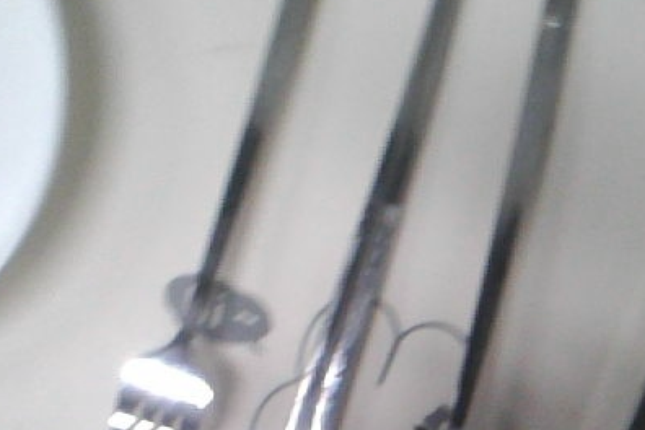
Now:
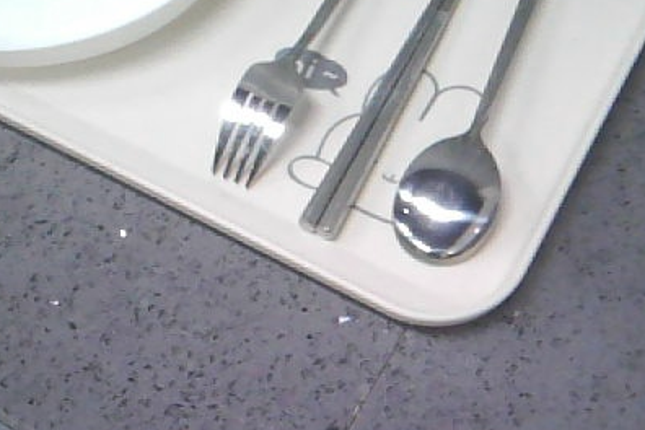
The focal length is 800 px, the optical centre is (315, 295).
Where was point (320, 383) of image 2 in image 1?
out of view
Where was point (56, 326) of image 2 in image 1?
out of view
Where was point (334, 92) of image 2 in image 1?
[257, 346]
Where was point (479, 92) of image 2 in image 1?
[461, 335]
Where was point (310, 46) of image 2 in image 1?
[215, 270]
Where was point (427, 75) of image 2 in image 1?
[382, 310]
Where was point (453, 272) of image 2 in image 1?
out of view
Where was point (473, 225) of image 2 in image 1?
out of view
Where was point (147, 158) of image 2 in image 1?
out of view
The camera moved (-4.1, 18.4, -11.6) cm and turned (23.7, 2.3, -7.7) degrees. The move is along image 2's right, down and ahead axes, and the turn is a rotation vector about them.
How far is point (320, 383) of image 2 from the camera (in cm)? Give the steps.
Same point in image 1: out of view, so can't triangulate
Depth ≈ 26.9 cm
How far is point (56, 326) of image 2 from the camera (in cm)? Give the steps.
Same point in image 1: out of view, so can't triangulate
Depth ≈ 28.1 cm
